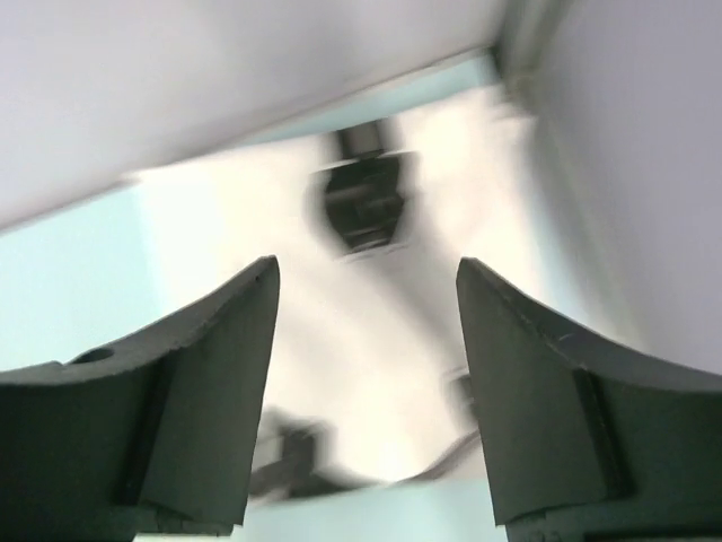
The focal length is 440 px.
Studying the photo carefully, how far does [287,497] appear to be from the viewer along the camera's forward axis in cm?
29.2

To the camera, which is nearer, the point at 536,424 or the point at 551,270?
the point at 536,424

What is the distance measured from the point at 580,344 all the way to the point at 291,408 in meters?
0.256

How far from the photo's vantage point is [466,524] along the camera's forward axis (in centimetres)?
27.9

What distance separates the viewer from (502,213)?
31.4cm

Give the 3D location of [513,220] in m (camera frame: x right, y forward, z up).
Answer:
(0.114, 0.311, 0.043)

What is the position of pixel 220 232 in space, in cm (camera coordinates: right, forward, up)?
(-10.5, 34.3, 3.8)

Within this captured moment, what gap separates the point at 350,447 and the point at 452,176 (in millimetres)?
207

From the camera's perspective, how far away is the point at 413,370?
1.014 ft

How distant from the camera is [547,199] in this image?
300 mm

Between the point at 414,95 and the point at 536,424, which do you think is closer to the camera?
the point at 536,424

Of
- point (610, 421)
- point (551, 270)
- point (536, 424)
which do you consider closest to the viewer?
point (610, 421)

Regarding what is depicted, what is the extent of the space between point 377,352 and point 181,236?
0.177 meters

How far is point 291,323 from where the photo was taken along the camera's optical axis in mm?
324

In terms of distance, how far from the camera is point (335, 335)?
31.9 centimetres

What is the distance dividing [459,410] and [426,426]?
2.5 cm

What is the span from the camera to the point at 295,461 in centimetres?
29.8

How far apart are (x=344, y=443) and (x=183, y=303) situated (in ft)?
0.518

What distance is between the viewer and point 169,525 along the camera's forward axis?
80 mm

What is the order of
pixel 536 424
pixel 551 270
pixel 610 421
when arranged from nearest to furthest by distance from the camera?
pixel 610 421, pixel 536 424, pixel 551 270

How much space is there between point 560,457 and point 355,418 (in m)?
0.240

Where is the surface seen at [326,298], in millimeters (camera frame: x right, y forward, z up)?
(-21, 327, -13)

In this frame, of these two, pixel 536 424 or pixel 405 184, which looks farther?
pixel 405 184
